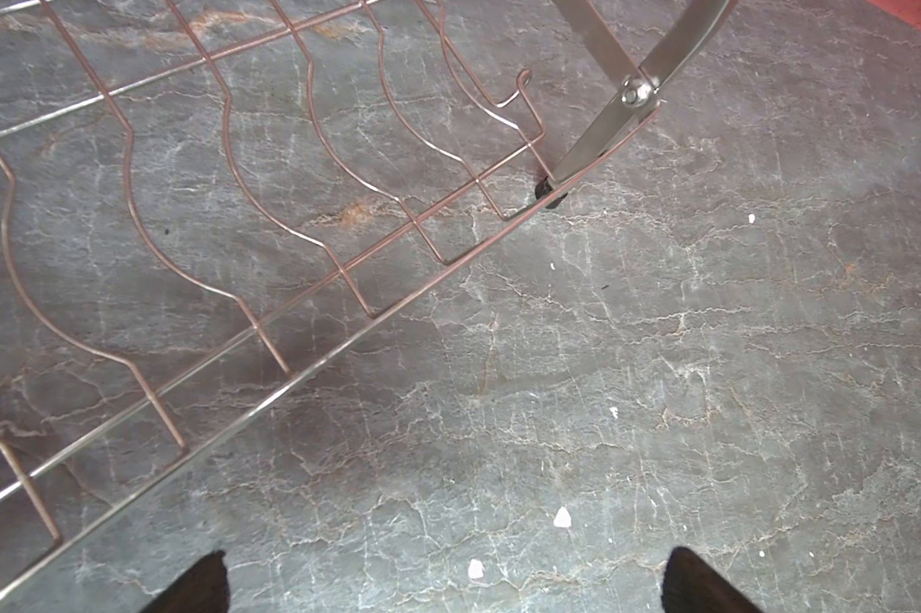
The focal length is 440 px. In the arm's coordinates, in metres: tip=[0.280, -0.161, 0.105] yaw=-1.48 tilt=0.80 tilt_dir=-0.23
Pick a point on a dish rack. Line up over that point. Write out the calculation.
Dish rack: at (135, 404)
Where the gripper would land: (368, 525)
Offset right in the picture ~ -0.090 m
Offset up in the picture ~ 0.042 m
Picture right, in the arm's axes = (cos(yaw), sin(yaw)) = (cos(-1.48), sin(-1.48)) = (0.091, -0.996)
Picture up, in the arm's axes = (-sin(yaw), cos(yaw)) = (0.996, 0.091)
Move = offset right * picture right + offset up * picture up = -0.090 * (0.091, -0.996) + 0.042 * (0.996, 0.091) = (0.034, 0.093) m
New position = tip + move = (0.280, -0.161) + (0.034, 0.093) = (0.314, -0.068) m
Length of the move = sqrt(0.034**2 + 0.093**2) = 0.099 m
Lined up before moving (within 0.02 m)? 0.099 >= 0.02, so no
